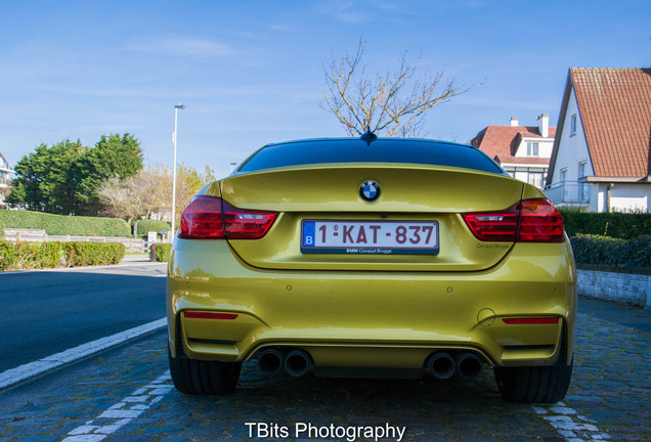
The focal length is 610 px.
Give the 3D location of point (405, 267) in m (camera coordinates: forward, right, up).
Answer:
(2.91, 0.38, -0.22)

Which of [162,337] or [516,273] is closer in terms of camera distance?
[516,273]

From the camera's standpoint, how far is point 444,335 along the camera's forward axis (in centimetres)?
287

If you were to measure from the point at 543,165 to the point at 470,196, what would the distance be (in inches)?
2188

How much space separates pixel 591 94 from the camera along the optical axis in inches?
1231

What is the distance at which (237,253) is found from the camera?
3.01 metres

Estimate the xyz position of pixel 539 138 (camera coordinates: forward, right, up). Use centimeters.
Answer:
(5703, 1991, 765)

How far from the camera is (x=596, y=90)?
31.5 m

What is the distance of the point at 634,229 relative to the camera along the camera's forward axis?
2397cm

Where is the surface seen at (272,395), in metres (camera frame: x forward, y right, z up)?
(3.83, -0.33, -1.09)

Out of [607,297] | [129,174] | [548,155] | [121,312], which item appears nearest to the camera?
[121,312]

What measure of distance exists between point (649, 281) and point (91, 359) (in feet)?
27.9

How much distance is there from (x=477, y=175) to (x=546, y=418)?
144 centimetres

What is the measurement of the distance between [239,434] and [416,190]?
58.1 inches

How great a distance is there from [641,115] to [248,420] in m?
31.7

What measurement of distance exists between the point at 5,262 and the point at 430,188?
1844cm

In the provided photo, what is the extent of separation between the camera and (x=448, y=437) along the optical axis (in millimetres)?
3000

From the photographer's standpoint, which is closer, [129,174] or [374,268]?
[374,268]

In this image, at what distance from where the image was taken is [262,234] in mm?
2990

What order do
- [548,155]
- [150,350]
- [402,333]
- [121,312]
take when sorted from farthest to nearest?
1. [548,155]
2. [121,312]
3. [150,350]
4. [402,333]

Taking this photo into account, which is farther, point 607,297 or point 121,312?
point 607,297

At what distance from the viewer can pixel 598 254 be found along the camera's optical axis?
12.8 m

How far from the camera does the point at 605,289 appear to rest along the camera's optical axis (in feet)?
39.4
